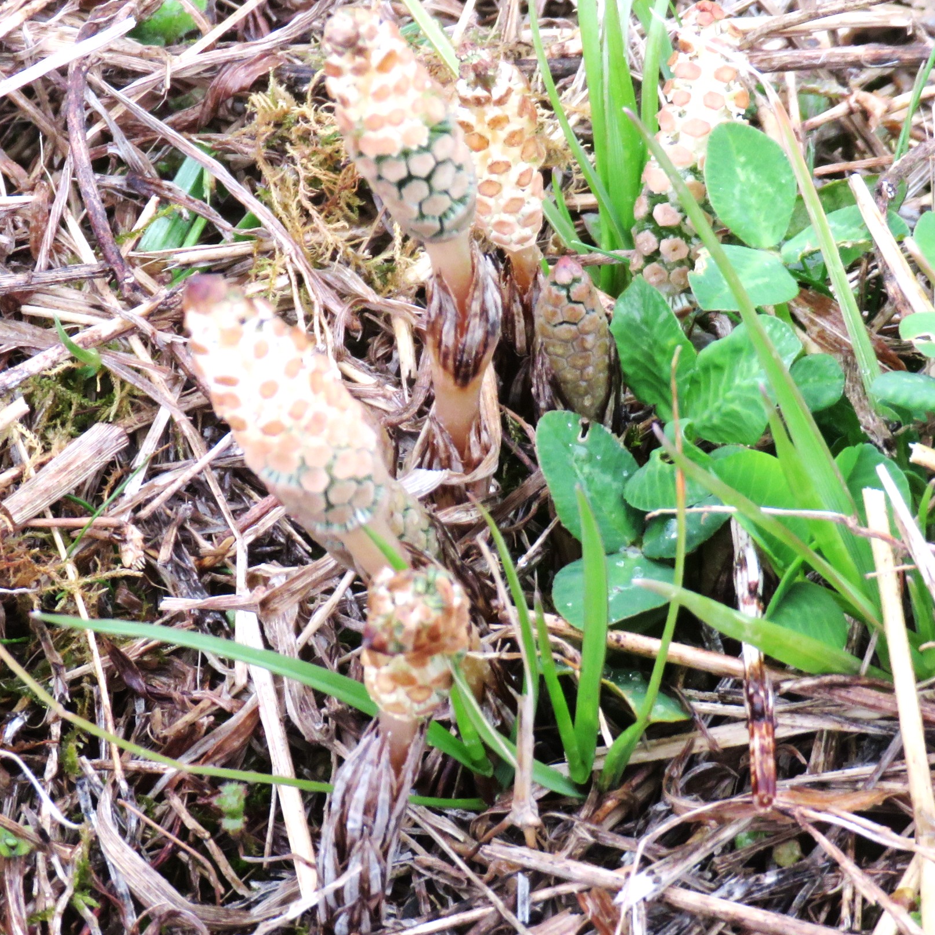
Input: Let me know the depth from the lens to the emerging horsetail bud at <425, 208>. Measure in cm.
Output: Approx. 25.0cm.
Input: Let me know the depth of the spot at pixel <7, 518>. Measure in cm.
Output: Approx. 29.1cm.
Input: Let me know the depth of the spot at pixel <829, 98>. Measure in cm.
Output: Approx. 32.8cm.
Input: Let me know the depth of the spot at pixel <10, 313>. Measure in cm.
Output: Approx. 31.1cm.
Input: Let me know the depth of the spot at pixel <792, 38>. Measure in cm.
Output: Approx. 33.6cm.
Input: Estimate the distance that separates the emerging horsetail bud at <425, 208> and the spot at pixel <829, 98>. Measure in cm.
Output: Approx. 10.0cm.
